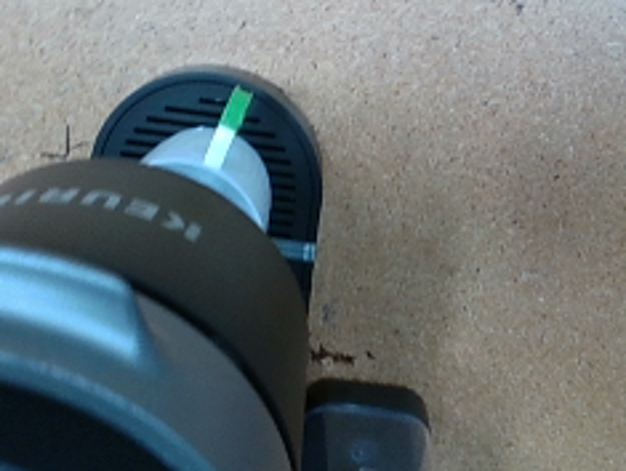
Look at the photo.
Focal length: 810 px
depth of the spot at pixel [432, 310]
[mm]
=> 468 millimetres
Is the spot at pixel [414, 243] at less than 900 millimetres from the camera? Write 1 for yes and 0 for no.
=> 1
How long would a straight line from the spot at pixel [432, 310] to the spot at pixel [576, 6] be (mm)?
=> 181 millimetres
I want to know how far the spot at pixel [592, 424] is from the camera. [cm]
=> 48.9 centimetres
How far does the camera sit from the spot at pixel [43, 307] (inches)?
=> 5.6 inches
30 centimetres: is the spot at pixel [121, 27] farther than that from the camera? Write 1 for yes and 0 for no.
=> 1
